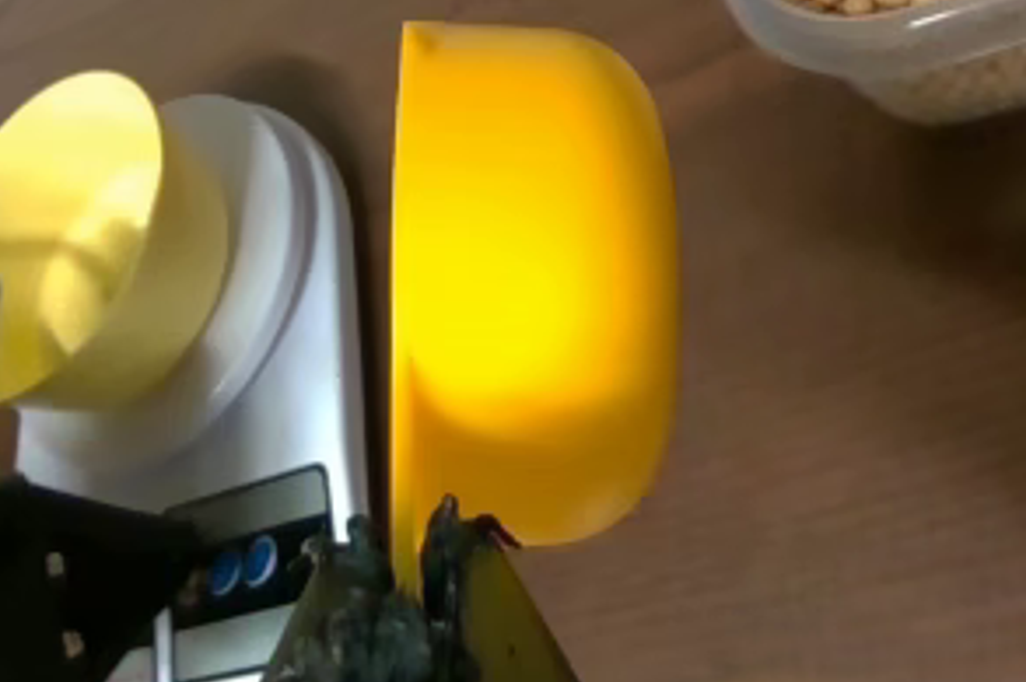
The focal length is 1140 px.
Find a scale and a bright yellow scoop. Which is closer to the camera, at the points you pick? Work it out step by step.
Scale: at (229, 452), depth ≈ 36.6 cm
Bright yellow scoop: at (534, 271), depth ≈ 11.0 cm
Comparison: 11.0 < 36.6
Closer: bright yellow scoop
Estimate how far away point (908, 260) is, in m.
0.288
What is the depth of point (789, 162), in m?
0.319
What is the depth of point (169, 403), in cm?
37.7
